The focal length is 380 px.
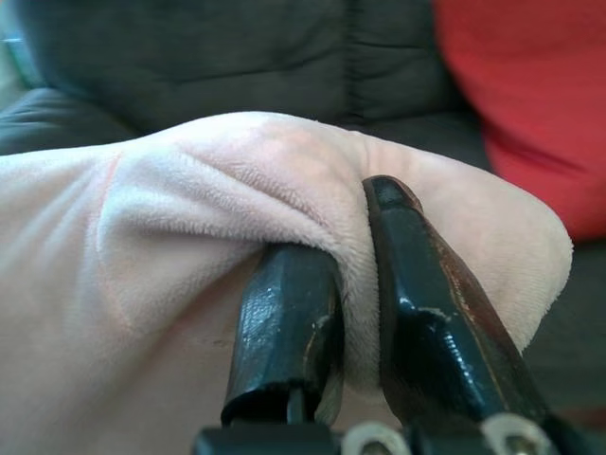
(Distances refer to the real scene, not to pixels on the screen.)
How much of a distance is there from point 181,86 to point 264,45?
191 millimetres

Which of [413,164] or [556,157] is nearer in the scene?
[413,164]

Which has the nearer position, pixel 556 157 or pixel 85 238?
pixel 85 238

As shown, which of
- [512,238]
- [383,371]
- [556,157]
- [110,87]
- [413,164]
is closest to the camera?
[383,371]

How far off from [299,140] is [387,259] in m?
0.032

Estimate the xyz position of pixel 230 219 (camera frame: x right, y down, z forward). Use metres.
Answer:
(-0.013, 0.000, 0.069)

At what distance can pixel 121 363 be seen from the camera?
8.5cm

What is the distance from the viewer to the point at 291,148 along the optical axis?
7.6 cm

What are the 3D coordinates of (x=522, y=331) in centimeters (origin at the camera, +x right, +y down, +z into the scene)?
(4.6, 2.4, 8.0)

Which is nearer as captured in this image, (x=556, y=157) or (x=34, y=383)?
(x=34, y=383)

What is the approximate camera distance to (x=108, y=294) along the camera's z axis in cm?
8.3

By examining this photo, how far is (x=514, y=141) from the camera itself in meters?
0.538

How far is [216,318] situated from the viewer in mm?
81

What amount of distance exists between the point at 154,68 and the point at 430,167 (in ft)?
2.617

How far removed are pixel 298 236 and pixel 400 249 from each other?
0.055 ft

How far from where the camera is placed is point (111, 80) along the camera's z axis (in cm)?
77.3

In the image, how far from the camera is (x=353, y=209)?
0.224 feet

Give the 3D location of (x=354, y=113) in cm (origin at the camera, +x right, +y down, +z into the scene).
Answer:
(11.5, -23.5, 84.5)

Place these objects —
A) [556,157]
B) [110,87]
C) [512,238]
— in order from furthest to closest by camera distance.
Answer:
[110,87]
[556,157]
[512,238]

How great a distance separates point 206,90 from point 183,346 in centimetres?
78.0

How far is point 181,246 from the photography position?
76 millimetres

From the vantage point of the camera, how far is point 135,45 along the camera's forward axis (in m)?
0.757

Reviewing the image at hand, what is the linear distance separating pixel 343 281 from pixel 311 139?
0.033 metres
